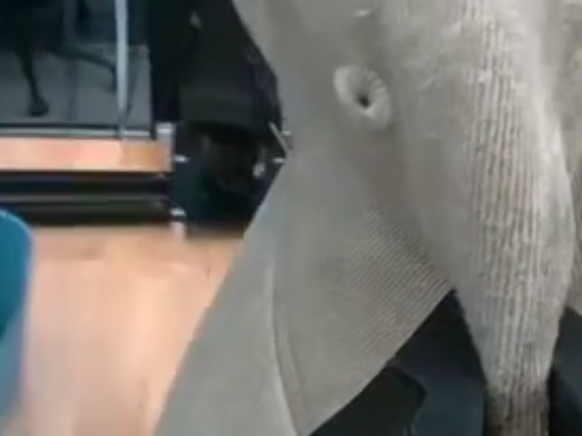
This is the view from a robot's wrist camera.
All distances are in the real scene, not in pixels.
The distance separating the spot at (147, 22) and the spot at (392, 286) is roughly 40.7in.
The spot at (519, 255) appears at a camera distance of 3.1in.
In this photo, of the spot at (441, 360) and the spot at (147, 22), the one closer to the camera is the spot at (441, 360).
